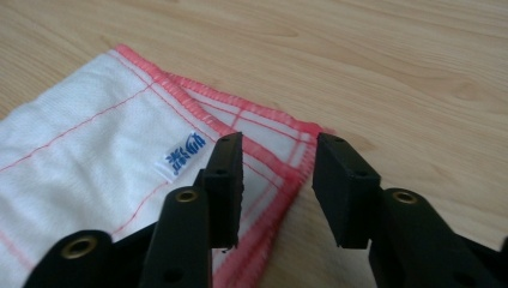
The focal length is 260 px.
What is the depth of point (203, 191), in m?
0.069
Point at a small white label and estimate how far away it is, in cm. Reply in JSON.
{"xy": [175, 161], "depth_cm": 11.8}
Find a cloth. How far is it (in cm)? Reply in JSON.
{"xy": [86, 138], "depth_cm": 12.9}
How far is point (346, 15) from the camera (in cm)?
18.2
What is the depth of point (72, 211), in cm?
11.5
